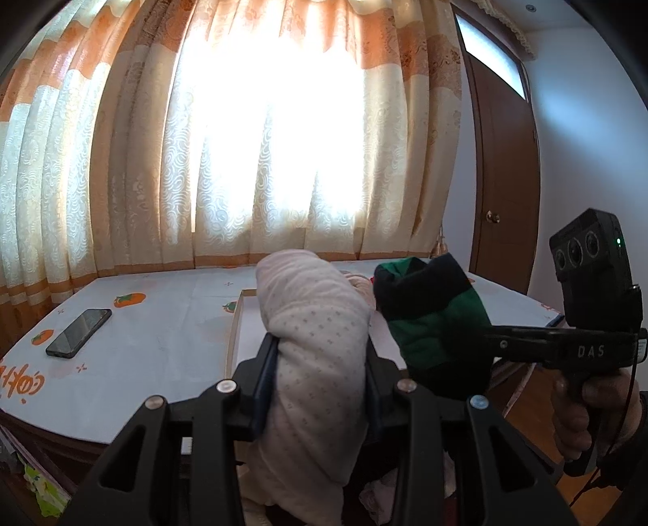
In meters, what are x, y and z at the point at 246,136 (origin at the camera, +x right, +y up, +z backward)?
(-0.184, 0.363, -0.552)

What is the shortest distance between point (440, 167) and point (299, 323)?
879 millimetres

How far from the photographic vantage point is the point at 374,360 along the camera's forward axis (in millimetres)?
96

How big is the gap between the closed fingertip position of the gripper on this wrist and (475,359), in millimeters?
117

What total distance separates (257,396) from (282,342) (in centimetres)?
3.0

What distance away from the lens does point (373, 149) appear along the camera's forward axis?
679 mm

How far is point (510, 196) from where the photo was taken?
1014 mm

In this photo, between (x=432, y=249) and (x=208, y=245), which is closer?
(x=208, y=245)

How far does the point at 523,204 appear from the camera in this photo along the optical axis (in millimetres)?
1080

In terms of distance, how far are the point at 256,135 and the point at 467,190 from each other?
90.2cm

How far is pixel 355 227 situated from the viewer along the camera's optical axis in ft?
2.471

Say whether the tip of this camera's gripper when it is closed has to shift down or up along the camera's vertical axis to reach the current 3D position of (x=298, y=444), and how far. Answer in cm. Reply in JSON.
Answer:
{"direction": "down", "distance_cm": 2.6}

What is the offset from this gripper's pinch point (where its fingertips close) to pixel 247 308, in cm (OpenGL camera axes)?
(-11.8, -1.9, -27.7)

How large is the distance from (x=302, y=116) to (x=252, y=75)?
0.194 metres

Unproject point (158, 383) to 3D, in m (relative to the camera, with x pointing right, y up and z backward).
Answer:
(-0.171, -0.116, -0.210)

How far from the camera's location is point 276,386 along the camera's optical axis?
8.7 cm

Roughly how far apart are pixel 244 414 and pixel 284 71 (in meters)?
0.771

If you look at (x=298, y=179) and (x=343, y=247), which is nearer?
(x=298, y=179)

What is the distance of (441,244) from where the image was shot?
0.885 metres

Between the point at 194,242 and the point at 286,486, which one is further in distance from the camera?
the point at 194,242

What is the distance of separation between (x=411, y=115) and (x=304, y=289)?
0.828 metres

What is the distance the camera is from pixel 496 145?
0.897 metres

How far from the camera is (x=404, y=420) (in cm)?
6.6

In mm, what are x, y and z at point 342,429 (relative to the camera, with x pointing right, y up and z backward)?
(10, -57, -80)

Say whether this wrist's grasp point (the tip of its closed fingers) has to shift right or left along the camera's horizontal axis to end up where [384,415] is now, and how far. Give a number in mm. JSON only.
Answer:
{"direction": "right", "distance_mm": 22}

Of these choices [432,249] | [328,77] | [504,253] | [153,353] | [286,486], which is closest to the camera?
[286,486]

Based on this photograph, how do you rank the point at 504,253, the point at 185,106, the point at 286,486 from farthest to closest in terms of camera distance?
the point at 504,253 > the point at 185,106 > the point at 286,486
